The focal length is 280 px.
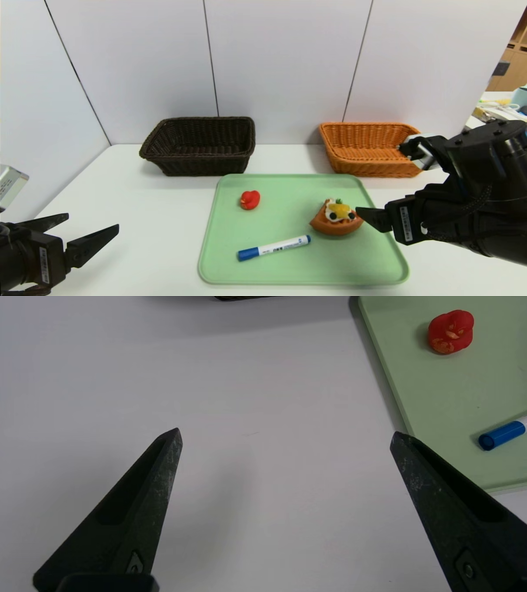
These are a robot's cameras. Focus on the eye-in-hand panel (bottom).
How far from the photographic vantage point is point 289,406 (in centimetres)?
28.7

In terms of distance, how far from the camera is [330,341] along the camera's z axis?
32.0 cm

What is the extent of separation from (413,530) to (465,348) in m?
0.223

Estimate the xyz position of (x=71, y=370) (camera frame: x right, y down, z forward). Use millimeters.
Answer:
(-202, -77, 296)

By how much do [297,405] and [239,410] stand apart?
59 millimetres

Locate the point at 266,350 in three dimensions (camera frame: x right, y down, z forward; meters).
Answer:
(0.004, -0.103, 0.313)

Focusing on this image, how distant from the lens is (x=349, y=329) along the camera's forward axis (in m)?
0.328

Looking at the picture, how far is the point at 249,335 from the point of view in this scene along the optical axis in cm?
32.0

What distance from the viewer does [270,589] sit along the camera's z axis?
0.730 ft

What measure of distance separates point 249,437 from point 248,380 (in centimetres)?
6.6

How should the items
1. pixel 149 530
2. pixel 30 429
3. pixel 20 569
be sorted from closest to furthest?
1. pixel 149 530
2. pixel 20 569
3. pixel 30 429

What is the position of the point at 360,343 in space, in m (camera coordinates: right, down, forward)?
(0.110, -0.114, 0.321)

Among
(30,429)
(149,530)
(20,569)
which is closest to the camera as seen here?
(149,530)

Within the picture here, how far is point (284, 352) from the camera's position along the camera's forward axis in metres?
0.312

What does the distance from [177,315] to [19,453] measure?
215 mm

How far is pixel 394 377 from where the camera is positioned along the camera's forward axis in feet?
0.950

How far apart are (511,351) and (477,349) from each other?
3.8 cm

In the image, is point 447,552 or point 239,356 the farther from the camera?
point 239,356

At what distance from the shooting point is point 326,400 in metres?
0.290

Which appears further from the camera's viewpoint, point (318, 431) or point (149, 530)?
point (318, 431)

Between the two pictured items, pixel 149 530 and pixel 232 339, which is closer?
pixel 149 530

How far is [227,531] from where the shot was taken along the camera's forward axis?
0.239 metres

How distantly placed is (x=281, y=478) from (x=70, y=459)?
0.645ft
